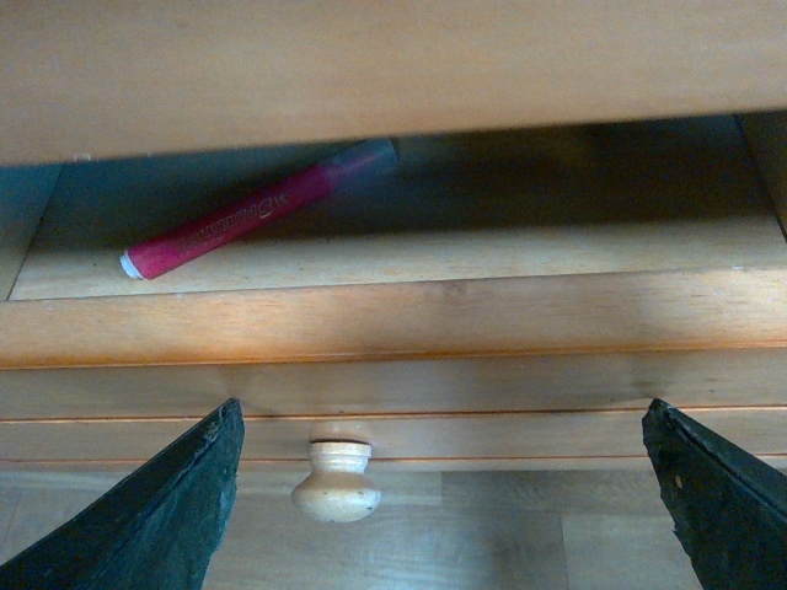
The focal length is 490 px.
- For a straight-on approach to the open drawer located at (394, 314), what lateral and vertical repositioning does the gripper need first?
- left 0.008 m, up 0.027 m
- In gripper-forward terms, how far away is the pink marker from the tips?
- 0.126 m
- The pink marker - right of the hand or not?
- no
- What's the camera depth reading for the open drawer?
- 0.082 m
